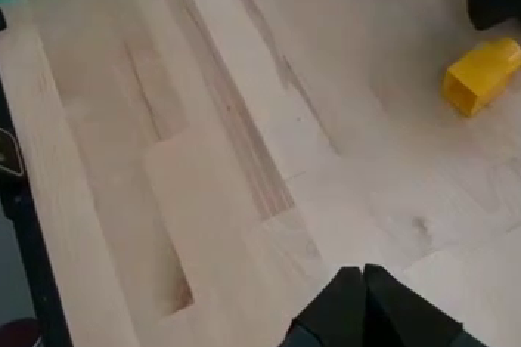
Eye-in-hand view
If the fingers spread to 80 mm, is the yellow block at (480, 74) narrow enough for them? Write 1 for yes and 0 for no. 1
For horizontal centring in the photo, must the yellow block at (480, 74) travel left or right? Left
